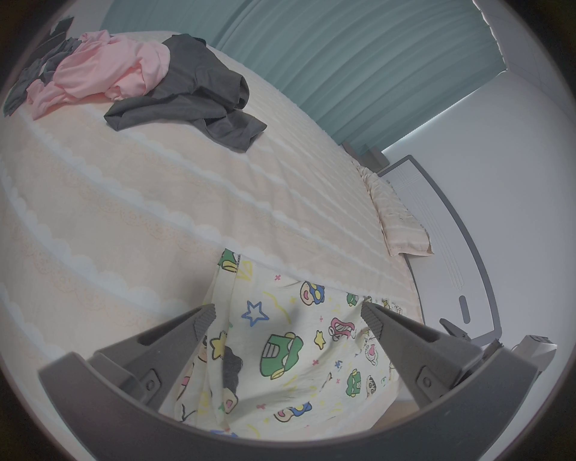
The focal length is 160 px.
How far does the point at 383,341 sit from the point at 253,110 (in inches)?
20.07

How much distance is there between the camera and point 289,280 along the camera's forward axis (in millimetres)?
176

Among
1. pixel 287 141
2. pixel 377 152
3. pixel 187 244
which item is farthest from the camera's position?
pixel 377 152

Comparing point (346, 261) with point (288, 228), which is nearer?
point (288, 228)

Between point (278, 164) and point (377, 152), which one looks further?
point (377, 152)

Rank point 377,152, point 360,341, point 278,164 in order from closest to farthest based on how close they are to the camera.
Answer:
point 360,341 < point 278,164 < point 377,152

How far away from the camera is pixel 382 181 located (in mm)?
1002

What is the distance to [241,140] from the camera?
0.23 m

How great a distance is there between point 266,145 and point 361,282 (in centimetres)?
37.2

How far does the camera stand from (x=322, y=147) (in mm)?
657

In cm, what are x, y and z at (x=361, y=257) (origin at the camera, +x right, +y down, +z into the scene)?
(19.5, 7.1, 38.1)

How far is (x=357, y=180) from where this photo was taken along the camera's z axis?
32.32 inches

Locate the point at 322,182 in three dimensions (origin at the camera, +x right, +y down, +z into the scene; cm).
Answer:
(10.1, -13.7, 42.5)

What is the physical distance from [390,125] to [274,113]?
1.37 m

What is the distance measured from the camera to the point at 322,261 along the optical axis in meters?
0.26

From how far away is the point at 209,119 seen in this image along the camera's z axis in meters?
0.21

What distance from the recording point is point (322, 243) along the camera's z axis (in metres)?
0.28

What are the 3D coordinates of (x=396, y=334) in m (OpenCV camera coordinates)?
(0.050, 0.047, 0.053)

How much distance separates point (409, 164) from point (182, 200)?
5.221 feet

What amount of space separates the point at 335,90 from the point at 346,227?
1.28 m

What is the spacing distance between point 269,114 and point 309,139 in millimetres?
200

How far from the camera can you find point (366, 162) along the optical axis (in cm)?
141.3

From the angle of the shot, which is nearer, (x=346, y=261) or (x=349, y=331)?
(x=349, y=331)
